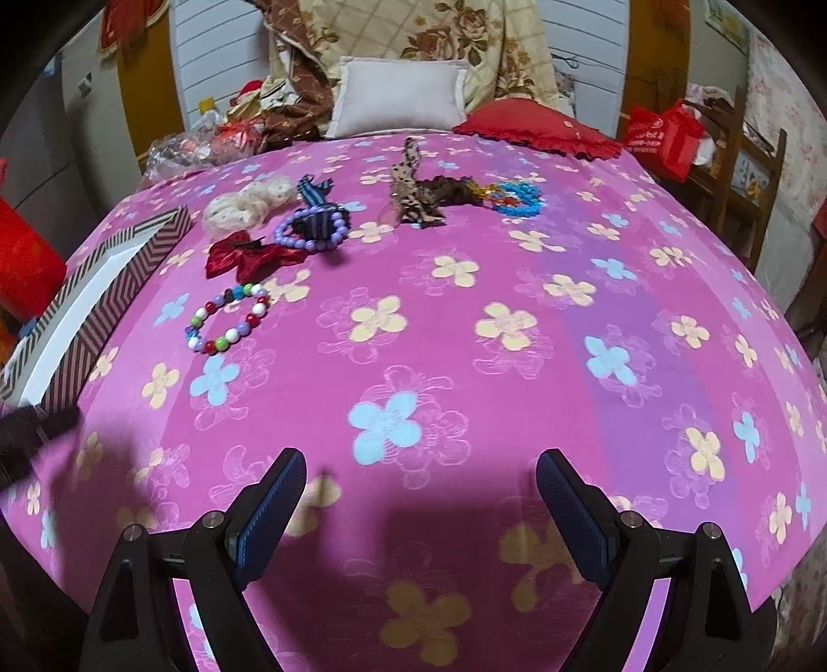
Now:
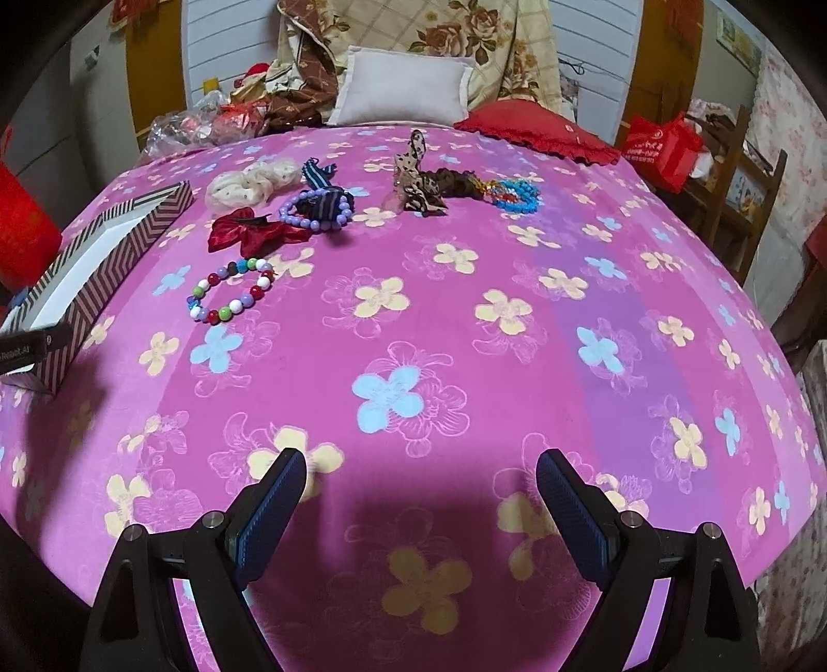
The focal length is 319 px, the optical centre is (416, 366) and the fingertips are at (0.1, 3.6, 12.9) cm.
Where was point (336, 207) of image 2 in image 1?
[330, 225]
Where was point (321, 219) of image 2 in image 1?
[316, 239]
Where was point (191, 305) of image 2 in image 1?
[189, 335]
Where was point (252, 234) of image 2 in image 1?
[247, 259]
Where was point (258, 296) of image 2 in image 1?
[254, 323]
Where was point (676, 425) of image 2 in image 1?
[692, 436]
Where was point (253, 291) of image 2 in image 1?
[248, 319]
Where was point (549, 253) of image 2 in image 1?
[553, 257]
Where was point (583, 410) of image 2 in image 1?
[592, 426]
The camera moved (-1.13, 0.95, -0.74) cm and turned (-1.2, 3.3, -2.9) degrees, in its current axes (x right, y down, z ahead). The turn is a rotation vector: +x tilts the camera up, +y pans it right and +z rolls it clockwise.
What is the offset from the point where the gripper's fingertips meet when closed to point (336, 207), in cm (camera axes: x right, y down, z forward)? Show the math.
In image 1: (330, 225)
Lens distortion: too large to triangulate
Estimated depth ≈ 25.8 cm
Right of the camera ≈ -7.3 cm
Down from the camera ≈ -14.6 cm
From the fingertips = (right, down, depth) - fingertips = (-7.3, -14.6, 25.8) - (0.1, 3.6, 12.9) = (-7.4, -18.2, 12.9) cm
Between the fingers? no
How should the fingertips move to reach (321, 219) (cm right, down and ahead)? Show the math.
In image 1: (316, 239)
Lens distortion: too large to triangulate
Estimated depth ≈ 25.3 cm
Right of the camera ≈ -8.4 cm
Down from the camera ≈ -13.0 cm
From the fingertips = (right, down, depth) - fingertips = (-8.4, -13.0, 25.3) - (0.1, 3.6, 12.9) = (-8.5, -16.6, 12.4) cm
Between the fingers? no
